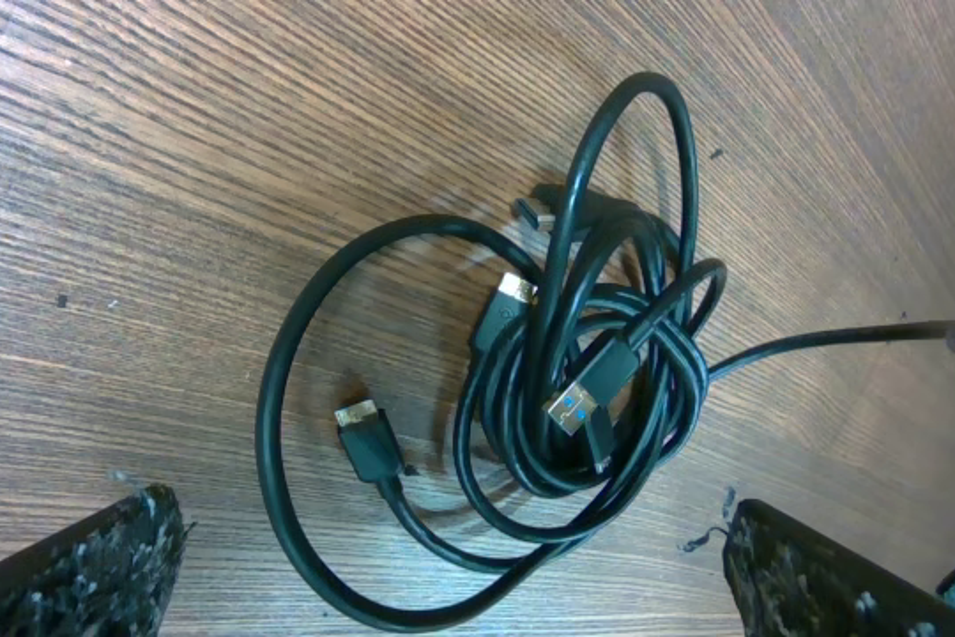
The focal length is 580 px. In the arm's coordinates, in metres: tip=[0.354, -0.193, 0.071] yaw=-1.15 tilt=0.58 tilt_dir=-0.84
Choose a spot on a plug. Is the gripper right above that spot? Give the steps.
Plug: pixel (368, 441)
Spot straight below the gripper: (303, 364)
Gap right in the image ~ 0.015 m
Gap up in the image ~ -0.023 m
Image right, in the arm's axes = (cos(yaw), sin(yaw)) = (cos(-1.15), sin(-1.15)) = (0.408, -0.913)
Image up, in the arm's axes = (-sin(yaw), cos(yaw)) = (0.913, 0.408)
Move = gap right * image right + gap up * image up = 0.015 * (0.408, -0.913) + (-0.023) * (0.913, 0.408) = (-0.015, -0.023) m
Goal = tip + move = (0.354, -0.193) + (-0.015, -0.023) = (0.339, -0.216) m
Length of the move = sqrt((-0.015)**2 + (-0.023)**2) = 0.027 m
Lined up (within 0.02 m)? 0.027 >= 0.02, so no
